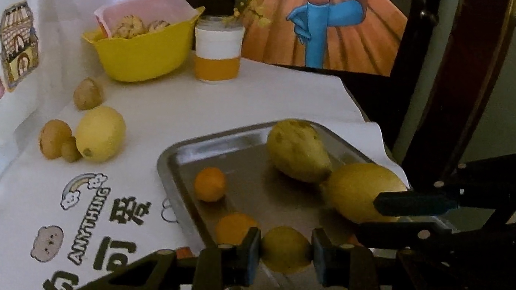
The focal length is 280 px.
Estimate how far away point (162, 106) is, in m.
0.353
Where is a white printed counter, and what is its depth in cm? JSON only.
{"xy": [246, 96], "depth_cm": 41.1}
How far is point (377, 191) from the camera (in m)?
0.203
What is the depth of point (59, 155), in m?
0.237
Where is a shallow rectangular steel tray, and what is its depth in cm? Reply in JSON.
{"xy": [179, 152], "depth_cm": 26.4}
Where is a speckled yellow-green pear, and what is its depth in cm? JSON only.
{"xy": [296, 150], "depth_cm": 24.5}
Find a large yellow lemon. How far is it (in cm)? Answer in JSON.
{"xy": [361, 191], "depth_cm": 20.5}
